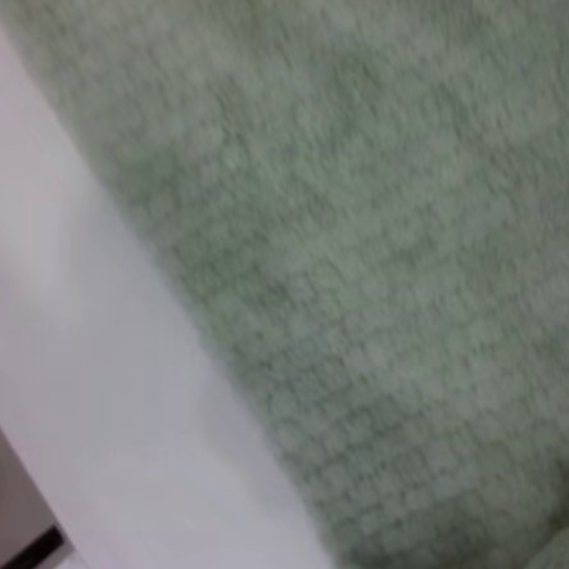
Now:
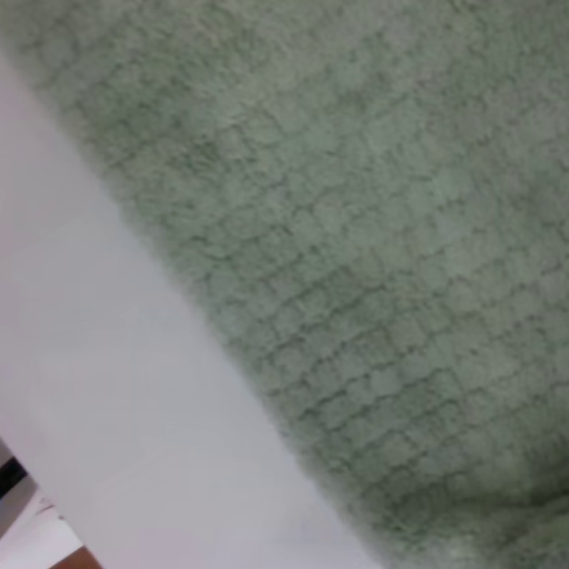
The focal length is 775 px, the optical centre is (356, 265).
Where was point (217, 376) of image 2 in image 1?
[268, 489]
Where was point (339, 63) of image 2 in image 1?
[395, 228]
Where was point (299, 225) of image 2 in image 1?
[352, 359]
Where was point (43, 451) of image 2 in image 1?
[105, 548]
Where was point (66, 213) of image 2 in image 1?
[151, 337]
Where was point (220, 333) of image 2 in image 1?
[274, 449]
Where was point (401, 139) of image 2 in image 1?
[443, 292]
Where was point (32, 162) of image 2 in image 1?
[128, 293]
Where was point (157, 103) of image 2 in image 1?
[240, 251]
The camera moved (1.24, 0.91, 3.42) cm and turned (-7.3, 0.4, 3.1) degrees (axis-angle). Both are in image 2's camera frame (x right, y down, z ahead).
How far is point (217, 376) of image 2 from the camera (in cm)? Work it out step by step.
Same point in image 1: (268, 489)
Lens distortion: small
Corrected for the turn = (268, 489) rotated by (7.3, -0.4, -3.1) degrees = (274, 390)
Parallax in x = 274 − 217 = 57 px
Pixels from centre = 274 − 356 = -82 px
Depth = (focal length × move right − pixels from centre × move ahead) / parallax = (775 × 1.24 − (-82) × 3.42) / 57 = (961 − (-280.44)) / 57 = 1241.44 / 57 = 21.8 cm
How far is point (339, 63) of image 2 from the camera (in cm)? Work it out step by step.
Same point in image 1: (395, 228)
Lens distortion: small
Corrected for the turn = (395, 228) rotated by (7.3, -0.4, -3.1) degrees = (385, 126)
Parallax in y = 126 − 63 = 63 px
Pixels from centre = 126 − 265 = -139 px
Depth = (focal length × move down − pixels from centre × move ahead) / parallax = (775 × 0.91 − (-139) × 3.42) / 63 = (705.25 − (-475.38)) / 63 = 1180.63 / 63 = 18.7 cm
